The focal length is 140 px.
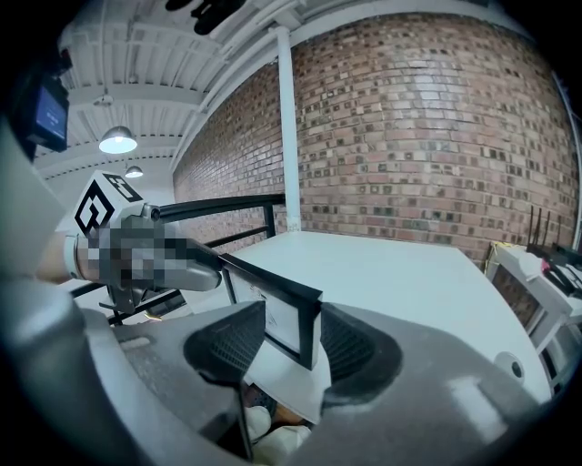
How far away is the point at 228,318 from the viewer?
0.073 meters

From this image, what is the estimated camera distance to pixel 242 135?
3.858 feet

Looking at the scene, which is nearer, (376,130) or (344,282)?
(344,282)

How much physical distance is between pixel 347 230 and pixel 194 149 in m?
2.801

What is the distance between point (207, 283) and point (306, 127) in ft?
3.541

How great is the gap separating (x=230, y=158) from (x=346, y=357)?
1769 mm

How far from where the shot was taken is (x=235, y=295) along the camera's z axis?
156mm

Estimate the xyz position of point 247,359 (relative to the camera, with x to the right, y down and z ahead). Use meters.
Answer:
(-0.034, 0.094, 0.082)

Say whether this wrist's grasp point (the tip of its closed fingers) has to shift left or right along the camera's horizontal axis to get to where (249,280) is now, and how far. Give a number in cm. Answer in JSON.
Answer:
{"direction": "left", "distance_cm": 3.7}

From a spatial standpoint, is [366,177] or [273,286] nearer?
[273,286]

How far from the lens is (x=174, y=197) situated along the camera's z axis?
322.6 centimetres

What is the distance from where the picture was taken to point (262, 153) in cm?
109.4

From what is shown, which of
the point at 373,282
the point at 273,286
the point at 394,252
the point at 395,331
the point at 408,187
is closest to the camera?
the point at 395,331

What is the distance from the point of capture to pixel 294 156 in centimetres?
78.9

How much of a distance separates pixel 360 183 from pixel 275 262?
2.238 feet

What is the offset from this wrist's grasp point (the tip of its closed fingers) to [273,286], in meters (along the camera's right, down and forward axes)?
(-0.010, -0.007, 0.014)

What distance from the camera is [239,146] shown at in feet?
4.060

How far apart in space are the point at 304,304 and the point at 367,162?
0.857 meters

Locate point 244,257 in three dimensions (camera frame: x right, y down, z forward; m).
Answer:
(-0.167, 0.073, 0.458)

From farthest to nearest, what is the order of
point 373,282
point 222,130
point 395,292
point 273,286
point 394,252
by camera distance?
point 222,130 → point 394,252 → point 373,282 → point 395,292 → point 273,286

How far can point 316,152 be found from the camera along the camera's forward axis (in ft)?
2.736

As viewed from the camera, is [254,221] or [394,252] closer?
[394,252]

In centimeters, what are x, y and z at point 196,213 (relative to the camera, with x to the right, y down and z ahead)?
(-46.7, -11.1, 58.9)

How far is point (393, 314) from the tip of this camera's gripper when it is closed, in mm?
211

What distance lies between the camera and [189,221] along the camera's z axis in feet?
9.112

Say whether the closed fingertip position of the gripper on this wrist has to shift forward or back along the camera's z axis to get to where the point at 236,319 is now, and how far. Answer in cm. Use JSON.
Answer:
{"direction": "back", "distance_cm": 3.0}

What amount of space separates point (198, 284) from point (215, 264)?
0.193 ft
